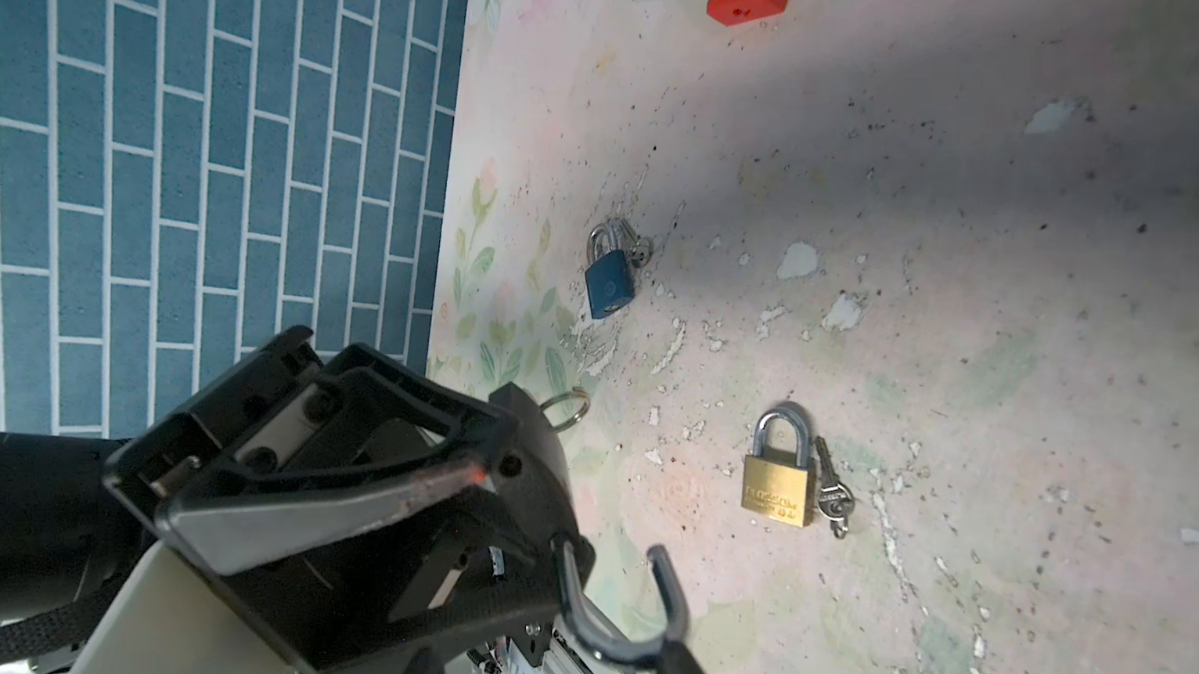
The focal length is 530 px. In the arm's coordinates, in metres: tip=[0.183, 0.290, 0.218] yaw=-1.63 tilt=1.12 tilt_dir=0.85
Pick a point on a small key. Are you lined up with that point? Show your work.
Small key: at (834, 495)
Spot straight below the gripper: (990, 546)
Gap right in the picture ≈ -0.058 m
Gap up in the picture ≈ 0.013 m
Picture right, in the arm's axes = (cos(yaw), sin(yaw)) = (cos(-1.63), sin(-1.63)) = (-0.059, -0.998)
Picture up, in the arm's axes = (-sin(yaw), cos(yaw)) = (0.998, -0.059)
Move = gap right · picture right + gap up · picture up = -0.058 · (-0.059, -0.998) + 0.013 · (0.998, -0.059) = (0.016, 0.057) m
Target = tip + move = (0.183, 0.290) + (0.016, 0.057) = (0.199, 0.347) m
Length of the move = √(0.016² + 0.057²) = 0.059 m
Lined up (within 0.02 m)? 0.059 ≥ 0.02, so no
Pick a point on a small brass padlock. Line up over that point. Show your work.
Small brass padlock: at (776, 482)
Spot straight below the gripper: (990, 546)
Gap right in the picture ≈ -0.082 m
Gap up in the picture ≈ 0.017 m
Picture right, in the arm's axes = (cos(yaw), sin(yaw)) = (cos(-1.63), sin(-1.63)) = (-0.059, -0.998)
Picture up, in the arm's axes = (-sin(yaw), cos(yaw)) = (0.998, -0.059)
Move = gap right · picture right + gap up · picture up = -0.082 · (-0.059, -0.998) + 0.017 · (0.998, -0.059) = (0.022, 0.081) m
Target = tip + move = (0.183, 0.290) + (0.022, 0.081) = (0.205, 0.371) m
Length of the move = √(0.022² + 0.081²) = 0.084 m
Lined up already (within 0.02 m)? 0.084 ≥ 0.02, so no
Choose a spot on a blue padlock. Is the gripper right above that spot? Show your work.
Blue padlock: at (615, 247)
Spot straight below the gripper: (990, 546)
Gap right in the picture ≈ -0.197 m
Gap up in the picture ≈ 0.166 m
Picture right, in the arm's axes = (cos(yaw), sin(yaw)) = (cos(-1.63), sin(-1.63)) = (-0.059, -0.998)
Picture up, in the arm's axes = (-sin(yaw), cos(yaw)) = (0.998, -0.059)
Move = gap right · picture right + gap up · picture up = -0.197 · (-0.059, -0.998) + 0.166 · (0.998, -0.059) = (0.177, 0.187) m
Target = tip + move = (0.183, 0.290) + (0.177, 0.187) = (0.360, 0.477) m
Length of the move = √(0.177² + 0.187²) = 0.257 m
Lined up (within 0.02 m)? 0.257 ≥ 0.02, so no
